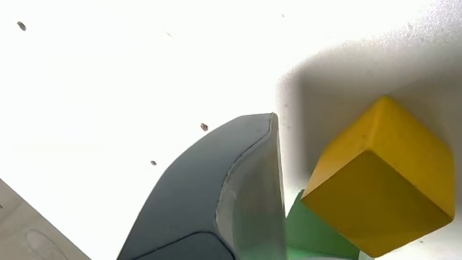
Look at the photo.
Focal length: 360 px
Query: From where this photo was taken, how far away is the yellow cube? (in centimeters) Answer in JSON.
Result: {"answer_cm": 12.4}
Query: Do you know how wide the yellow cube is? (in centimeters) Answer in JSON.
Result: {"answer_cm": 5.7}
